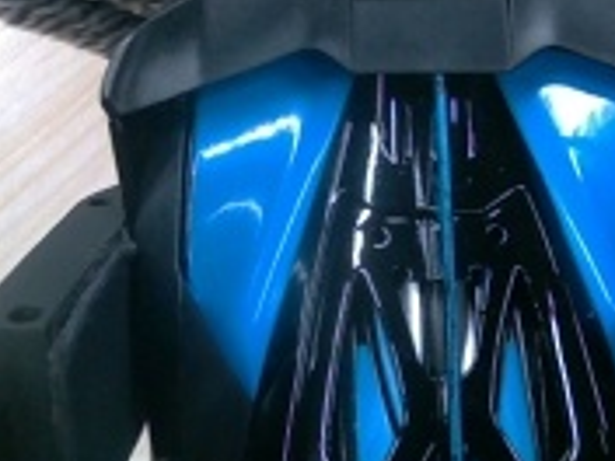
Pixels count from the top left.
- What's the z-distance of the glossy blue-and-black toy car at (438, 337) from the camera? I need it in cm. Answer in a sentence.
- The depth of the glossy blue-and-black toy car at (438, 337) is 7.7 centimetres.
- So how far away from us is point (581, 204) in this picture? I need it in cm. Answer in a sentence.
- From where the picture was taken, point (581, 204) is about 7.6 centimetres away.
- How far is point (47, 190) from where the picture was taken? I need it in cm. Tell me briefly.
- The z-distance from the camera to point (47, 190) is 19.7 centimetres.
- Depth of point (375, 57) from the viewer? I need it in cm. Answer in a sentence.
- From the viewpoint of this photo, point (375, 57) is 7.6 centimetres away.
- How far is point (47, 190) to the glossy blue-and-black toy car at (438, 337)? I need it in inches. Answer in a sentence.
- The vector from point (47, 190) to the glossy blue-and-black toy car at (438, 337) has a length of 5.7 inches.
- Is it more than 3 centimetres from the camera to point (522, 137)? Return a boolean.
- true
